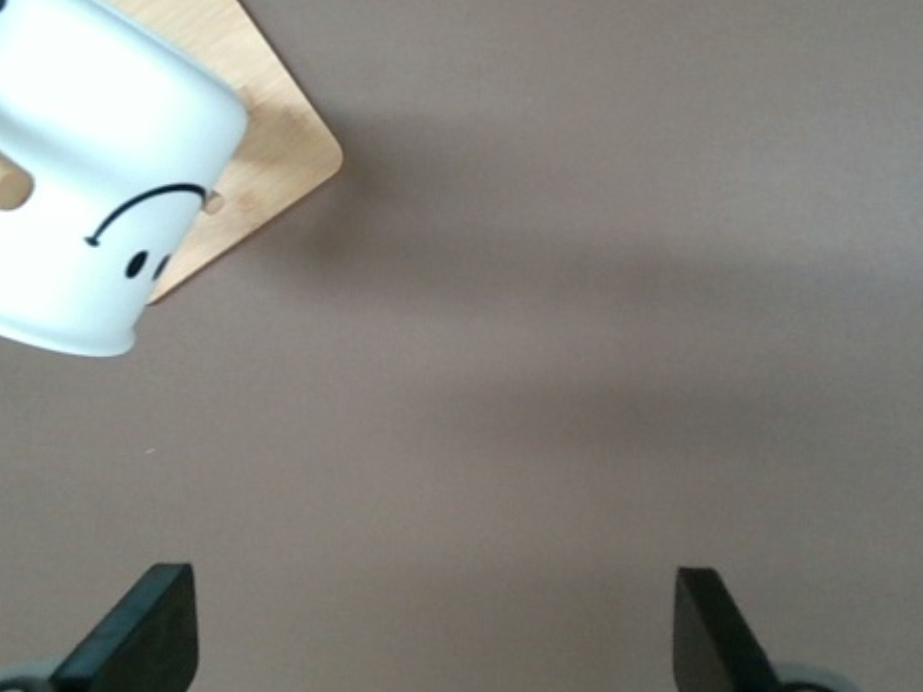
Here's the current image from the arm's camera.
> Where do I need to move, side to side and up and down, to be pointing at the white cup at x=124, y=128? I need it in mm. Leave out the unit. Positive means right and down.
(-85, -104)
> Along the tool's pointing axis, how far past the tip is the white cup at x=124, y=128? I need it in mm. Leave out the unit.
57
